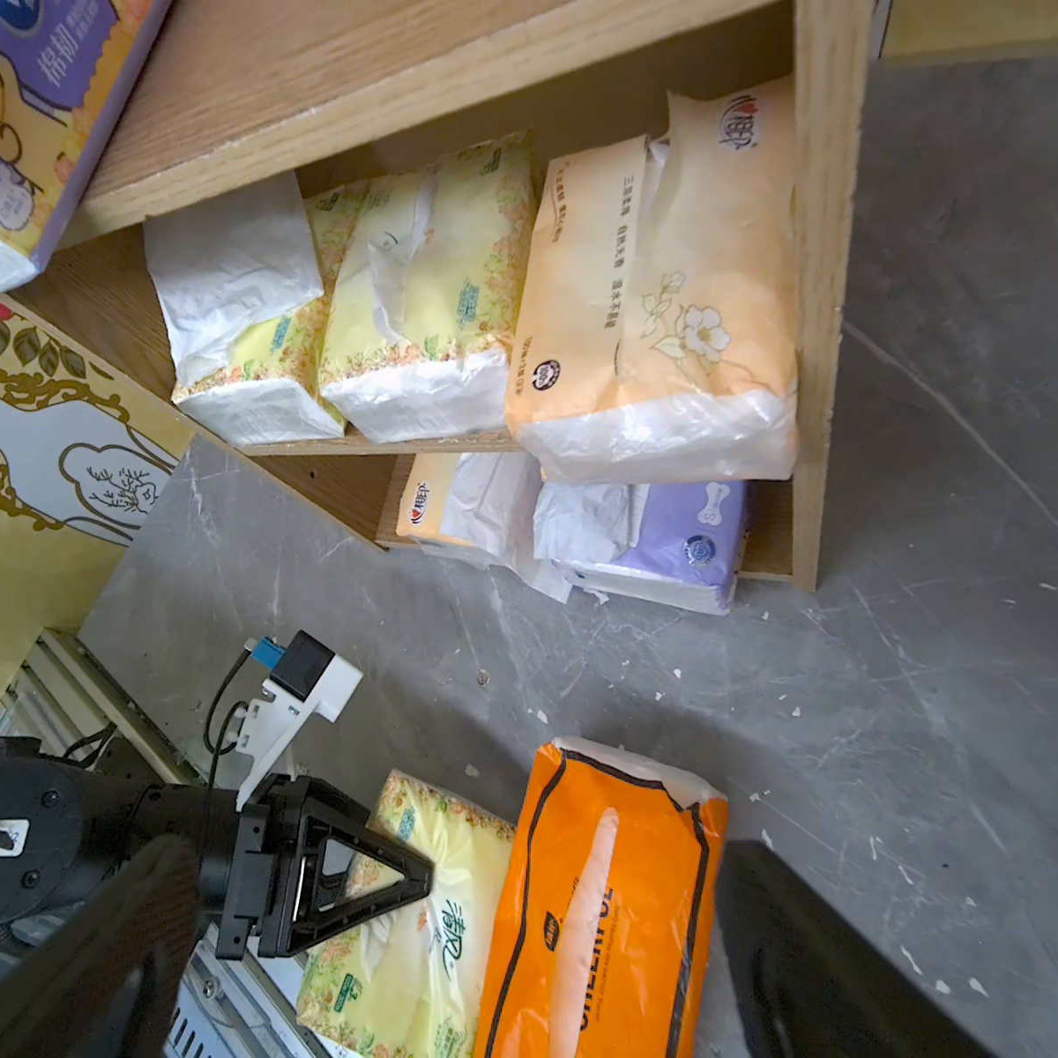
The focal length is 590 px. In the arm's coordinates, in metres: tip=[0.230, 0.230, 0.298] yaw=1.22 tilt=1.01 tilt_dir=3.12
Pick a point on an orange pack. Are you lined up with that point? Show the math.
Orange pack: at (607, 905)
Going straight down, the gripper lands at: (667, 864)
Gap right in the image ≈ -0.028 m
Gap up in the image ≈ -0.016 m
Image right, in the arm's axes = (cos(yaw), sin(yaw)) = (cos(1.22), sin(1.22)) = (0.344, 0.939)
Image up, in the arm's axes = (-sin(yaw), cos(yaw)) = (-0.939, 0.344)
Move = gap right × image right + gap up × image up = -0.028 × (0.344, 0.939) + (-0.016) × (-0.939, 0.344) = (0.005, -0.032) m
Goal = tip + move = (0.230, 0.230) + (0.005, -0.032) = (0.235, 0.198) m
Length of the move = √(0.005² + (-0.032)²) = 0.032 m
Lined up (within 0.02 m)? 0.032 ≥ 0.02, so no
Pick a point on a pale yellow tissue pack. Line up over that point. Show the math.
Pale yellow tissue pack: at (389, 994)
Going straight down, the gripper lands at: (667, 864)
Gap right in the image ≈ -0.154 m
Gap up in the image ≈ -0.060 m
Image right, in the arm's axes = (cos(yaw), sin(yaw)) = (cos(1.22), sin(1.22)) = (0.344, 0.939)
Image up, in the arm's axes = (-sin(yaw), cos(yaw)) = (-0.939, 0.344)
Move = gap right × image right + gap up × image up = -0.154 × (0.344, 0.939) + (-0.060) × (-0.939, 0.344) = (0.003, -0.165) m
Goal = tip + move = (0.230, 0.230) + (0.003, -0.165) = (0.233, 0.065) m
Length of the move = √(0.003² + (-0.165)²) = 0.165 m
Lined up before the move (within 0.02 m)? 0.165 ≥ 0.02, so no
